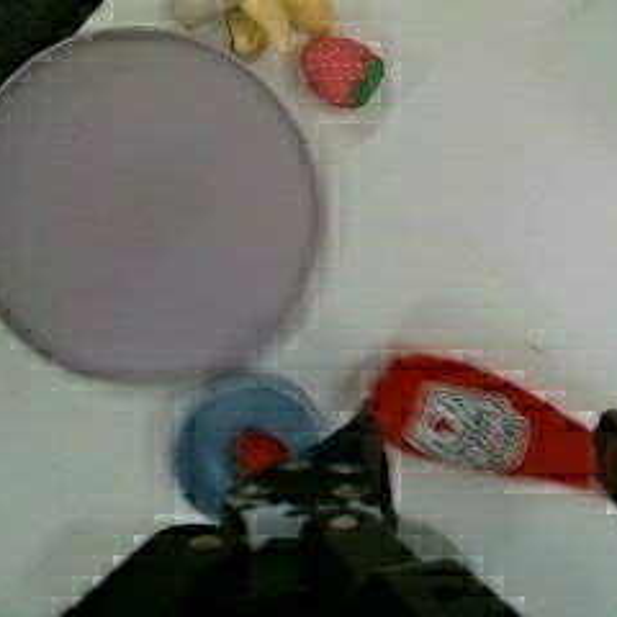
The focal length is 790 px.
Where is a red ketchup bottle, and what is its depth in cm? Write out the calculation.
Location: (484, 428)
Opposite edges: (470, 470), (501, 377)
Span in the image = sqrt((501 - 470)^2 + (470 - 377)^2) = 98 px
Actual span: about 7.1 cm
Depth = focal length * actual span / span in the image = 790 * 7.1 / 98 = 57.2 cm
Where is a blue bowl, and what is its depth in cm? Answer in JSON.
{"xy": [235, 435], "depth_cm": 56.3}
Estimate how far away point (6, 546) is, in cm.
57.3
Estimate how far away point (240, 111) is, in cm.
53.7
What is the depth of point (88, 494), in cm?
57.6
